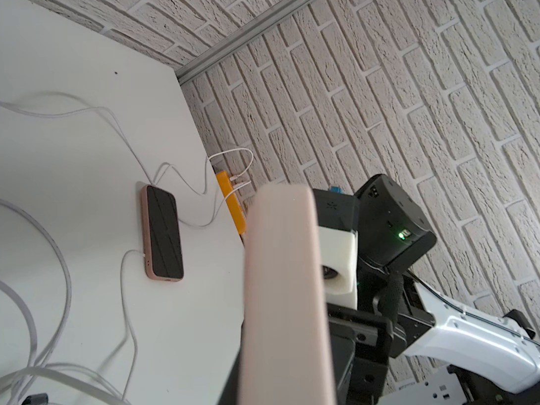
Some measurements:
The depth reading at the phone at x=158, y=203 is 55.6 centimeters.
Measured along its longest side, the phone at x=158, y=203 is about 14.4 centimeters.
